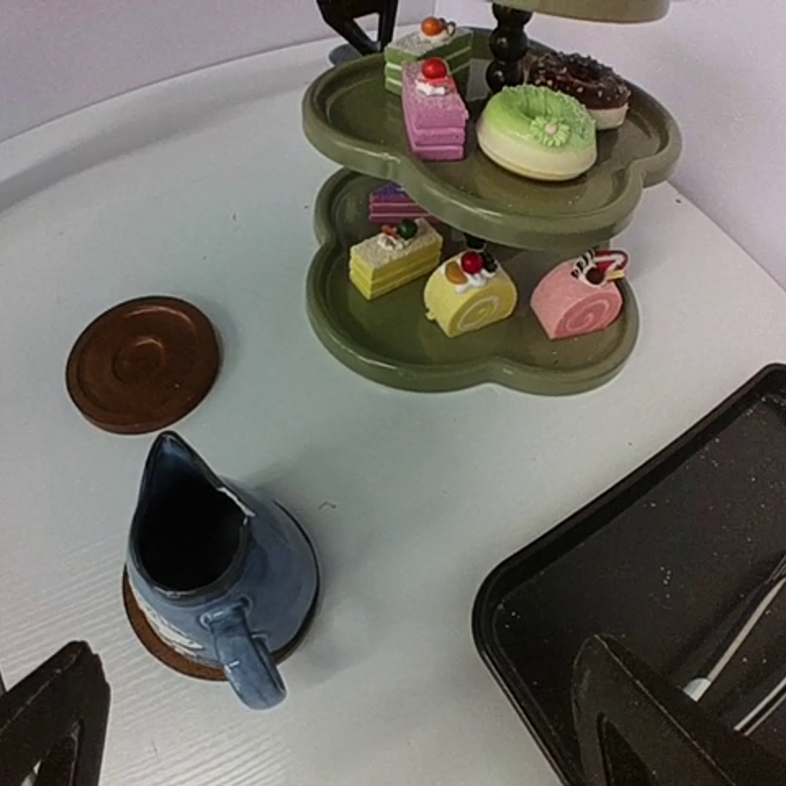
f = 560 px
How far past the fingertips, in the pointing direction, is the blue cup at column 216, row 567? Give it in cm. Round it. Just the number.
11

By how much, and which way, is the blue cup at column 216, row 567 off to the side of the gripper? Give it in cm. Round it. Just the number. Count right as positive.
-5

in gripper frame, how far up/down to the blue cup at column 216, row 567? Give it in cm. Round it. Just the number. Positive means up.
-8

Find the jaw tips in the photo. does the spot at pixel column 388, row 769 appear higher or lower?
lower

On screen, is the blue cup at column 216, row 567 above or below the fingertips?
above

